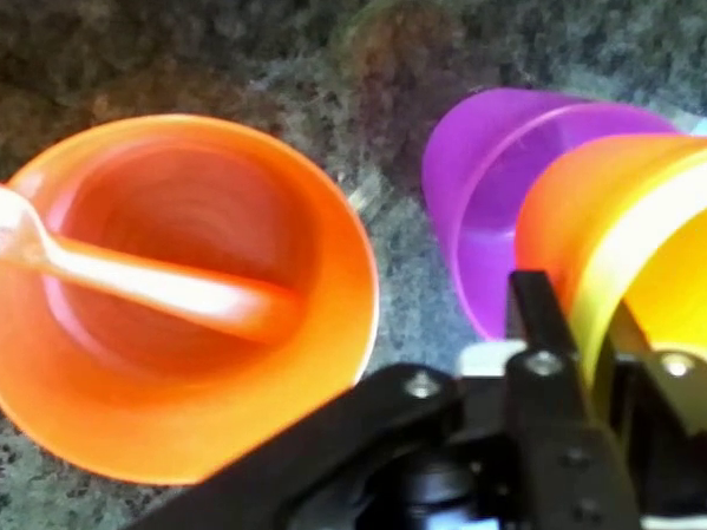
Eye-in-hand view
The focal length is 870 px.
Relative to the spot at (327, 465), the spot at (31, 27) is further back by 17 centimeters.
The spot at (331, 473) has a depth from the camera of 10 centimeters.
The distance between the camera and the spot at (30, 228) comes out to 25 centimeters.
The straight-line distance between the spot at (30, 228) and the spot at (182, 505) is 17 centimeters.
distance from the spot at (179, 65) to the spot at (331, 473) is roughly 21 centimeters
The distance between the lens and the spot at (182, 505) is 10 centimeters.
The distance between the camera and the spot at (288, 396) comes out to 30 centimeters.
